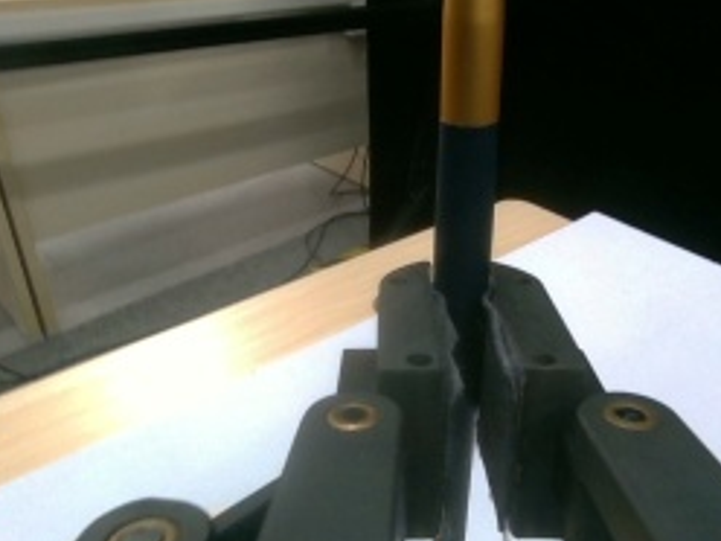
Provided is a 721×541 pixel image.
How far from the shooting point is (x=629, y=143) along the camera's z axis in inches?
44.97

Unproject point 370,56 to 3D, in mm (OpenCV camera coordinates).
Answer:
(23, -449, 1331)

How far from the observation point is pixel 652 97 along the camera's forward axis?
3.524ft

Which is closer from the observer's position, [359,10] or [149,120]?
[359,10]

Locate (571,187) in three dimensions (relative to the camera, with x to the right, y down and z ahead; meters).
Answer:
(0.441, -0.173, 1.296)

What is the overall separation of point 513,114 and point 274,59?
639mm

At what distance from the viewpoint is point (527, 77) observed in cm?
132.4

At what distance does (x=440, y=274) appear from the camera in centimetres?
9.8

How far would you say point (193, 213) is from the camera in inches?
69.87

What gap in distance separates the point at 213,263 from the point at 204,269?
37 millimetres

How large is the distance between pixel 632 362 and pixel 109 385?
0.356 m

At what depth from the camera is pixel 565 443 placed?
75mm

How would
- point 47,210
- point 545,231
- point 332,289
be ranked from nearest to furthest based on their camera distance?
point 332,289 < point 545,231 < point 47,210

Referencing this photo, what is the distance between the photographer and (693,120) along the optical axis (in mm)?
1021

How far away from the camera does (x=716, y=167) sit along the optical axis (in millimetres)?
1004

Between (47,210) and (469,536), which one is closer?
(469,536)

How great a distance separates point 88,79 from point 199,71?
25.4 cm

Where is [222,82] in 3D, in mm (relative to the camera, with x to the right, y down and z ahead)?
(-335, -458, 1565)

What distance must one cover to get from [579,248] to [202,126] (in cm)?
121.0

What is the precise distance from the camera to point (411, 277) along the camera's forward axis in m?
0.107

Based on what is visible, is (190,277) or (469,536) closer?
(469,536)

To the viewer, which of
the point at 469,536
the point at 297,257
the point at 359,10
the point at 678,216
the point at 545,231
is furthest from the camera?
the point at 297,257

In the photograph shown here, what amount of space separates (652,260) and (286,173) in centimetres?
155.1
